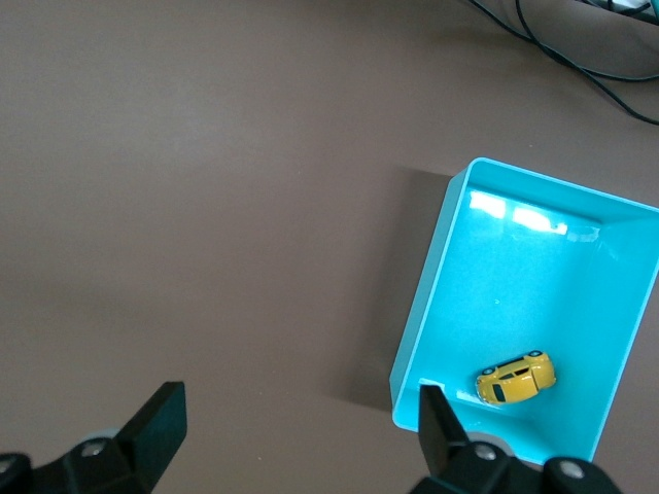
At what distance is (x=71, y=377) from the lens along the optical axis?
563mm

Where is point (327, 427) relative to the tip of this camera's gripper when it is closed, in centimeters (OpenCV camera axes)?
(0.5, 19.7, 40.4)

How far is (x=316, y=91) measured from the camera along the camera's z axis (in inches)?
21.07

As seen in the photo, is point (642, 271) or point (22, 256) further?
point (22, 256)

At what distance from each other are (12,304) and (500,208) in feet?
2.238

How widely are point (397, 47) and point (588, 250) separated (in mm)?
373

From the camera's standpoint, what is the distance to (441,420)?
12.1 centimetres

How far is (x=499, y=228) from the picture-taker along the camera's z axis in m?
0.528

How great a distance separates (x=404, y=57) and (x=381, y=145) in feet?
0.398

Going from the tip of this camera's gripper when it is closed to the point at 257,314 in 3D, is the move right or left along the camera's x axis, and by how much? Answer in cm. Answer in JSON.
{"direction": "left", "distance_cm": 9.3}

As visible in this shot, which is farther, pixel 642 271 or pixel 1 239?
pixel 1 239

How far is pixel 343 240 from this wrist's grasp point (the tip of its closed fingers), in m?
0.394

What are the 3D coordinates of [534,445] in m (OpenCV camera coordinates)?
(0.251, 0.243, 0.488)

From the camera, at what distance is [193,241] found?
0.552 metres

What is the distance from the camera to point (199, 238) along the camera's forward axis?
1.811ft

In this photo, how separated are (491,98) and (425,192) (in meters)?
0.155

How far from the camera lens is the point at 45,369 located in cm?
56.2

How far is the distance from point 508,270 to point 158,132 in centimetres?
51.0

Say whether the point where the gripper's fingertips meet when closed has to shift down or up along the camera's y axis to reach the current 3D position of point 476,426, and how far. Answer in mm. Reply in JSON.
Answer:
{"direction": "down", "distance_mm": 167}

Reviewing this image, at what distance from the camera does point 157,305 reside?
1.832 feet

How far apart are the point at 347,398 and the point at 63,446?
414 mm

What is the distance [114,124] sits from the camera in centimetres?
53.6

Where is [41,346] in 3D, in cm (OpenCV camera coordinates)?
(-41.2, 13.9, 56.0)

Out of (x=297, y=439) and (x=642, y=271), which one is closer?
(x=642, y=271)

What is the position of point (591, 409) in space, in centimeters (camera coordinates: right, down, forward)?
(29.8, 18.5, 45.3)
